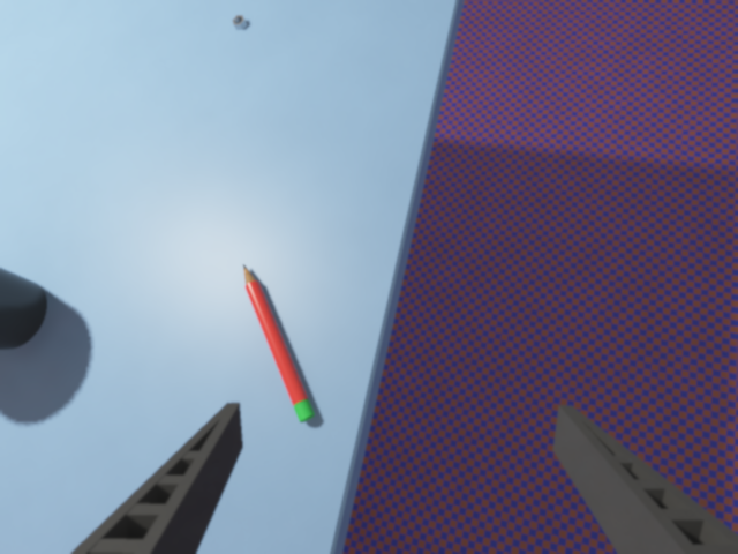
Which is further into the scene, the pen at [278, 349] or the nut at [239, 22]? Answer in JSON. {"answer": "nut"}
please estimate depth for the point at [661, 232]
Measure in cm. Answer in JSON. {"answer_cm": 91.4}
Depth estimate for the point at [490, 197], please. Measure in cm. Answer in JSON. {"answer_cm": 100.9}
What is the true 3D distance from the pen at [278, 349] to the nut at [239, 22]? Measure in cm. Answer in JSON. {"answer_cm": 26.9}
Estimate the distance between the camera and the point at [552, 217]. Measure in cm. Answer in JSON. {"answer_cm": 96.8}
